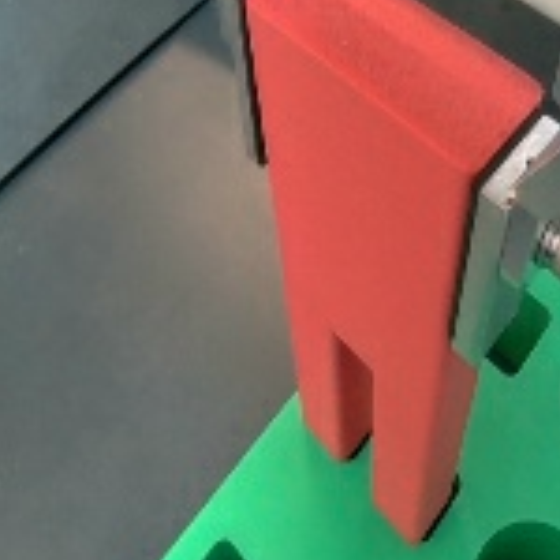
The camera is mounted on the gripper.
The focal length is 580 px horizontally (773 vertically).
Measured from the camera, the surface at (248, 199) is 381 millimetres away.
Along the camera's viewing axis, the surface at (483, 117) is 104 millimetres out.
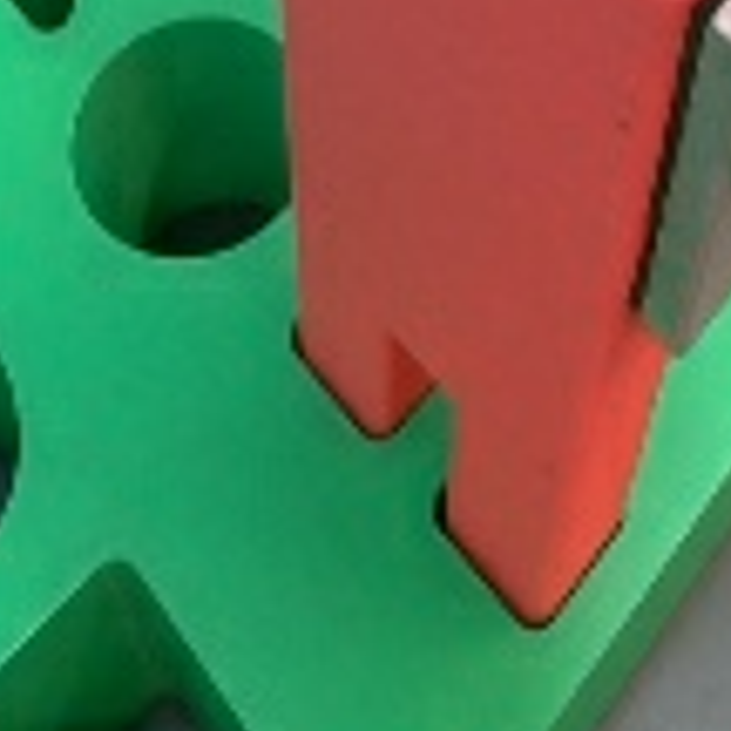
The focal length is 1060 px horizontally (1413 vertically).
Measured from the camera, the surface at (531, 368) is 146 millimetres away.
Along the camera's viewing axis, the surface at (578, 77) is 113 millimetres out.
